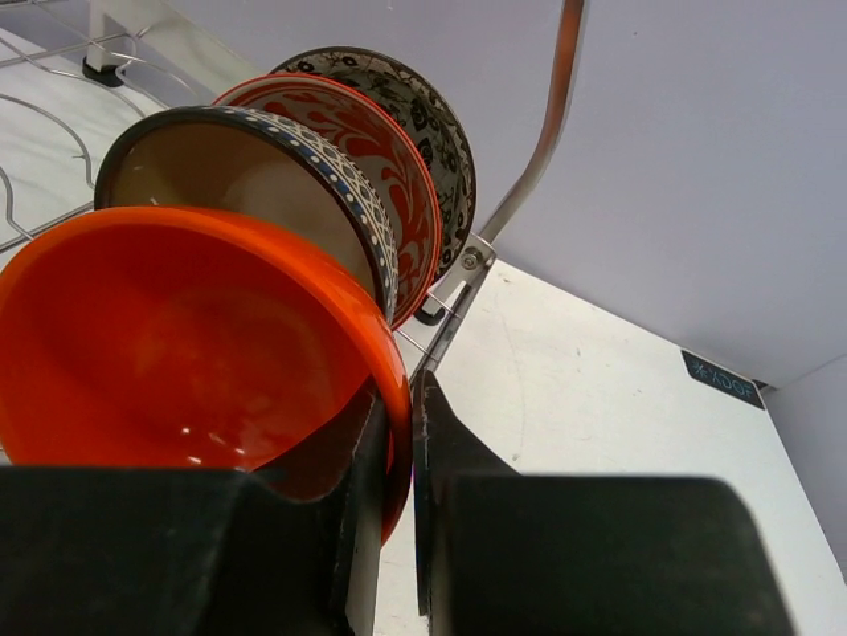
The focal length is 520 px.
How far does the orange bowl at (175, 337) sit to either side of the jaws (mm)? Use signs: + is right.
-76
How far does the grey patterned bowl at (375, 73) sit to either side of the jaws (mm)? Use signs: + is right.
-15
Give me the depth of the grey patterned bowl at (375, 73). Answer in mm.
213
